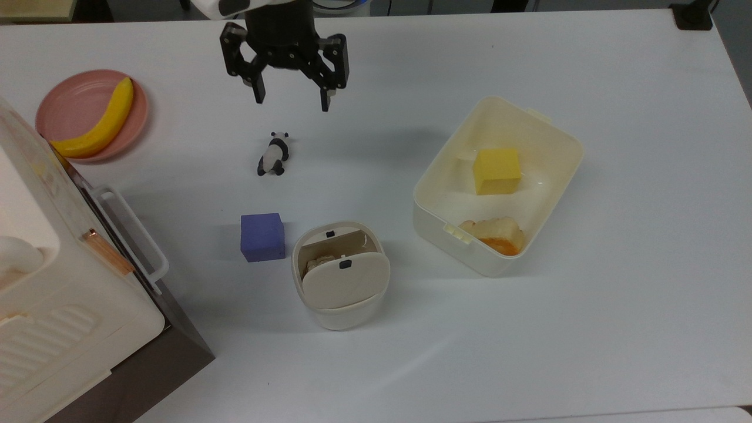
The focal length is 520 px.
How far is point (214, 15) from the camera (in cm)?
48.6
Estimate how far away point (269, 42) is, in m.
0.557
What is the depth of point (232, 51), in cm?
60.9
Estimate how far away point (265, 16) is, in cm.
53.1
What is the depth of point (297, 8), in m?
0.532
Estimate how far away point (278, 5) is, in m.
0.532
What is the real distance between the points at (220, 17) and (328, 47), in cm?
13.7
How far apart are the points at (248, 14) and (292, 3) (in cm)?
4.8
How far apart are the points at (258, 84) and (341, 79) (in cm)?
11.5
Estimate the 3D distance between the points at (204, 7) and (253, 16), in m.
0.066
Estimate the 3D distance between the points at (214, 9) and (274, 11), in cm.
6.6
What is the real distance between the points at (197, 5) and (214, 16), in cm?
1.9
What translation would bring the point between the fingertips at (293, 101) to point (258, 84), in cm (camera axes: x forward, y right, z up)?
-1.9, -4.1, 1.7
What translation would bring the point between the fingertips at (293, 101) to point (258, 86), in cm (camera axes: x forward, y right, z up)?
-2.1, -4.1, 1.4
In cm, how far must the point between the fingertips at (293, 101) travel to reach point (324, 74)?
6.2
